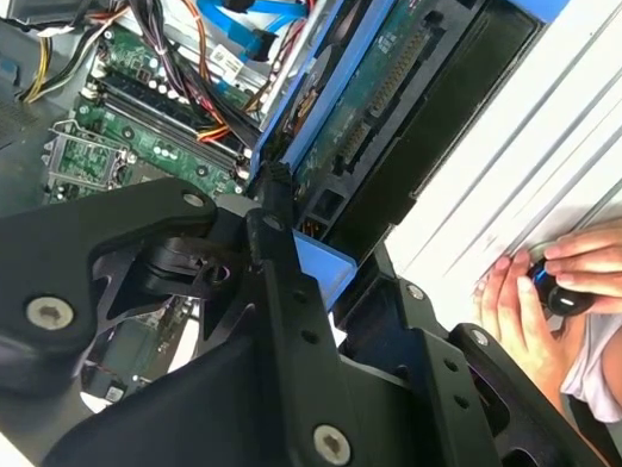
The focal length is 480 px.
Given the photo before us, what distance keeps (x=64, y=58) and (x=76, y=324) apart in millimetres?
419

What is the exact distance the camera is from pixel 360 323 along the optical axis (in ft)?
0.427

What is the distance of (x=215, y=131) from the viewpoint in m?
0.359

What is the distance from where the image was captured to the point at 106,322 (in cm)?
10.1

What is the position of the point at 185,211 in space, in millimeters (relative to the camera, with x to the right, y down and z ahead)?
(-28, -5, 104)

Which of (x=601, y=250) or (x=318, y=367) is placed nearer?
(x=318, y=367)

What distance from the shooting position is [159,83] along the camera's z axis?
40.0 centimetres

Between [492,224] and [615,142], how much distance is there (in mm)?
128

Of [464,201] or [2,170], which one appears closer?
[2,170]

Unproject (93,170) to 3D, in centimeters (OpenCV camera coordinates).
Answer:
(-20.9, -6.0, 44.4)

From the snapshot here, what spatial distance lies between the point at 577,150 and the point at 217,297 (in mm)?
443

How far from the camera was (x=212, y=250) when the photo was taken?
11.0cm

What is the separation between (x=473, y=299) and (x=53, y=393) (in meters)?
0.514

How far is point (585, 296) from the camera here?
462mm

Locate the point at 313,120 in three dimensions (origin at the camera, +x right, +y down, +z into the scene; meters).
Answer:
(0.001, -0.034, 0.144)

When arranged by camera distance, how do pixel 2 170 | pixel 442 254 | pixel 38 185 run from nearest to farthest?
pixel 2 170, pixel 38 185, pixel 442 254

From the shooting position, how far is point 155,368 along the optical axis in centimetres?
44.7

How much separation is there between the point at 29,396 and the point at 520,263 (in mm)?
490

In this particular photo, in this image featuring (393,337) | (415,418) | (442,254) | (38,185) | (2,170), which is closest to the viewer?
(415,418)

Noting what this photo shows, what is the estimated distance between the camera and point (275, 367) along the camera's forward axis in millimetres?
71

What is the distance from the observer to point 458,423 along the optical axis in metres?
0.078

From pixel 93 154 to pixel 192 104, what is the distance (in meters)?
0.136

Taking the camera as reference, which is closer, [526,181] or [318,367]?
[318,367]
